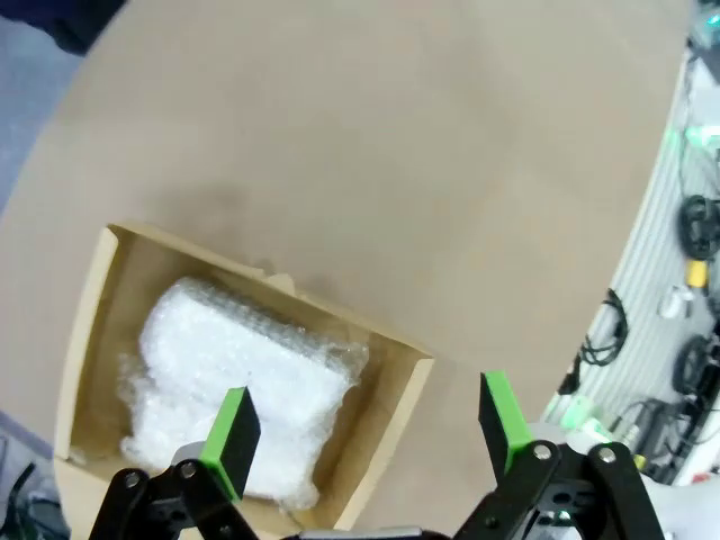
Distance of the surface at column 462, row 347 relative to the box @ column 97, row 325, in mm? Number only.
323
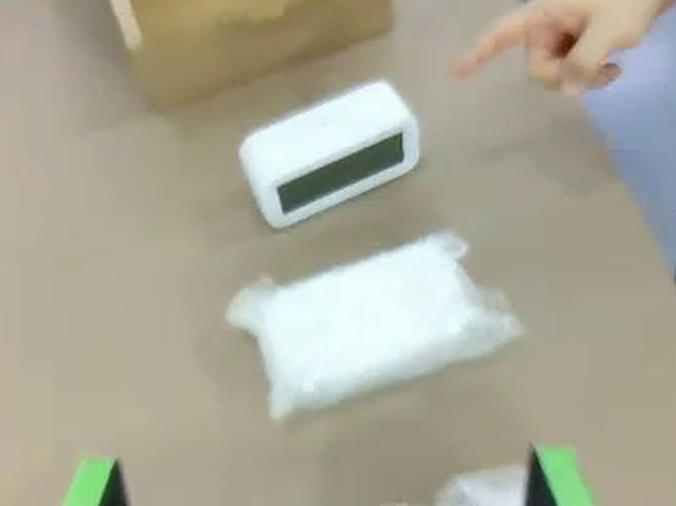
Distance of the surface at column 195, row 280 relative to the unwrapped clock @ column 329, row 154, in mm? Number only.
149
